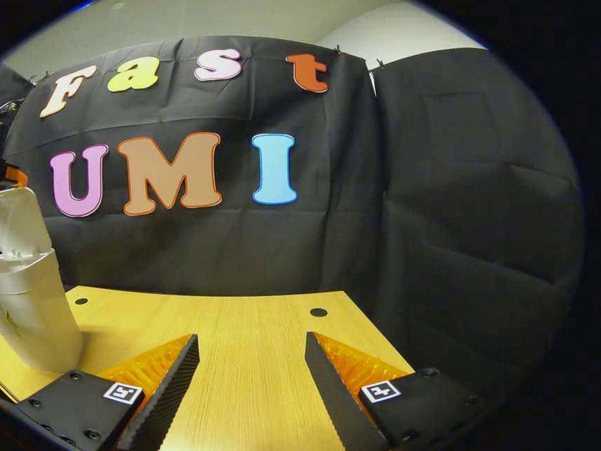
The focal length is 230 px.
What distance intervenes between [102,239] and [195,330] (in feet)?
1.87

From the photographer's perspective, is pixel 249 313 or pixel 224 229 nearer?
pixel 249 313

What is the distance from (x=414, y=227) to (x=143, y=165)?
3.435ft

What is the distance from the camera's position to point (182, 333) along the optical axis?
473mm

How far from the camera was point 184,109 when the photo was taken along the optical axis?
27.08 inches

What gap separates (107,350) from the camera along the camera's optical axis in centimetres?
31.1

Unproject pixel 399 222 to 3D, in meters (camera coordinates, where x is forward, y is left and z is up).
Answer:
(0.906, -0.419, 0.027)

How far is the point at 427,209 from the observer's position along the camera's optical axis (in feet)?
2.57

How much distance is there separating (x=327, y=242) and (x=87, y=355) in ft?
2.97

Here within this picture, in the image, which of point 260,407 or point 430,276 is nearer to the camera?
point 260,407

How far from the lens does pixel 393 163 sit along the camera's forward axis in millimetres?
918

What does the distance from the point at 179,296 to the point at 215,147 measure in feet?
2.03

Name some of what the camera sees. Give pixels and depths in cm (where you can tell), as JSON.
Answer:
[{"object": "bare wooden table", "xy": [239, 400], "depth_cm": 28.3}, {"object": "white bin", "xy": [28, 313]}]

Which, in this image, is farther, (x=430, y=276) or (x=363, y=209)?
(x=363, y=209)

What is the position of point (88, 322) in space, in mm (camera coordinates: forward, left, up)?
(390, 600, -308)

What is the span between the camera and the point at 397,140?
2.880 ft

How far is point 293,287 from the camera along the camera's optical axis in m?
0.90

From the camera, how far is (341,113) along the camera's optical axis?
854mm
